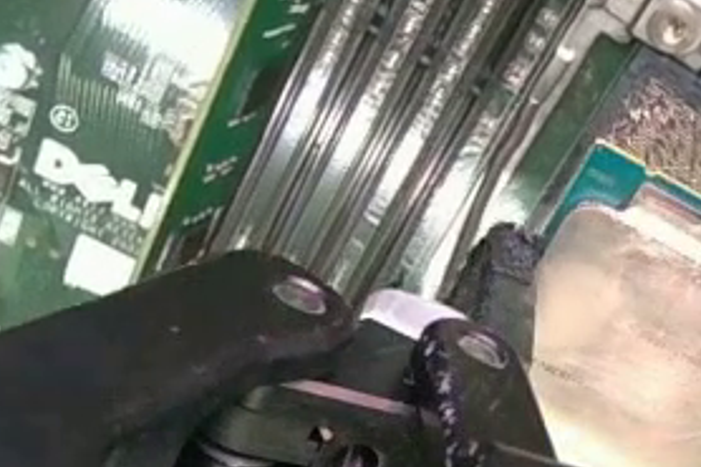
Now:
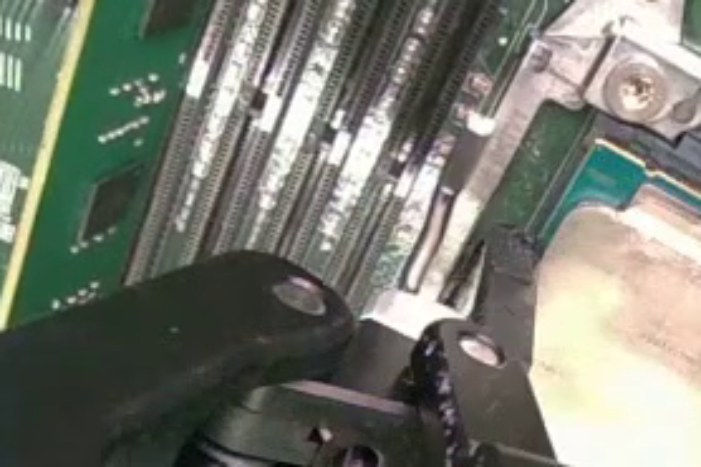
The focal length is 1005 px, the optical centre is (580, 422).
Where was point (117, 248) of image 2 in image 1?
[254, 129]
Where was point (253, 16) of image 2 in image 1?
out of view
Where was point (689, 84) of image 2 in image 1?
out of view
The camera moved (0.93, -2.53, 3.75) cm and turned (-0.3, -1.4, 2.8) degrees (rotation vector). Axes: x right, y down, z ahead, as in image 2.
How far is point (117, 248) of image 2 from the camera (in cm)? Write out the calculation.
In image 1: (254, 129)
Lens distortion: small
Corrected for the turn = (254, 129) rotated by (0.3, 1.4, -2.8) degrees = (267, 141)
Disparity in x = 267 - 117 = 150 px
Pixels from centre = 267 - 580 = -313 px
Depth = (focal length × move right - pixels from centre × move ahead) / disparity = (1005 × 0.93 - (-313) × 3.75) / 150 = (934.65 - (-1173.75)) / 150 = 2108.4 / 150 = 14.1 cm
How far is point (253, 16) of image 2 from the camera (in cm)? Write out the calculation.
In image 1: out of view, so can't triangulate
Estimated depth ≈ 13.2 cm
